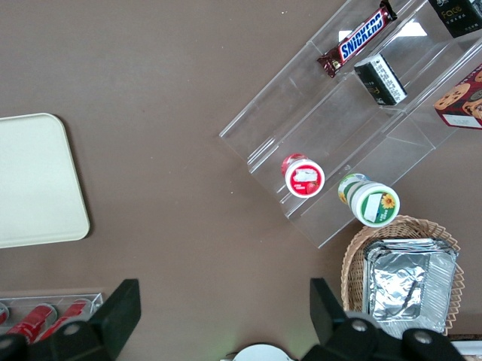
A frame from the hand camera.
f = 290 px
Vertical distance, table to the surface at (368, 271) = 8.2 cm.
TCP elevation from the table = 43.6 cm.
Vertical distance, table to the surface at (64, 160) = 0.0 cm.
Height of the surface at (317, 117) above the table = 8.9 cm.
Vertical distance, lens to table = 57.3 cm.
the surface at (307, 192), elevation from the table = 17.2 cm.
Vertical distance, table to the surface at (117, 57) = 0.0 cm.
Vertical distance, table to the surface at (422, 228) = 3.8 cm.
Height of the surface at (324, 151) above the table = 8.7 cm.
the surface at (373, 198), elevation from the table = 23.5 cm.
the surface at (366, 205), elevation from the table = 23.6 cm.
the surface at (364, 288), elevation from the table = 7.7 cm.
